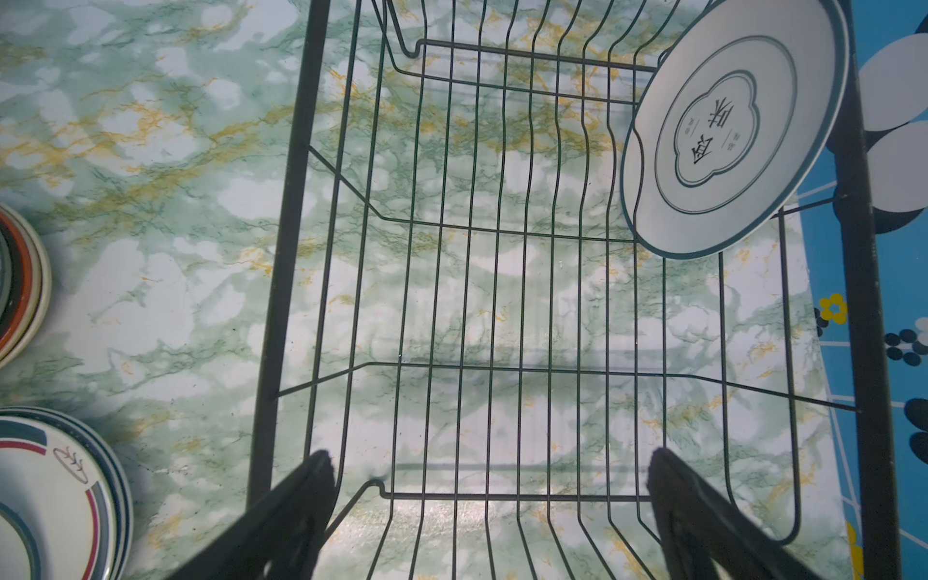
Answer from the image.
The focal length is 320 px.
(1) With the gripper at the image centre, which of its sides is less likely to bump the pale plate located at (736, 113), left or right?
Solution: left
(2) Would you need to add to the pale plate located at (736, 113)'s x-coordinate to reach the centre's x?
Solution: no
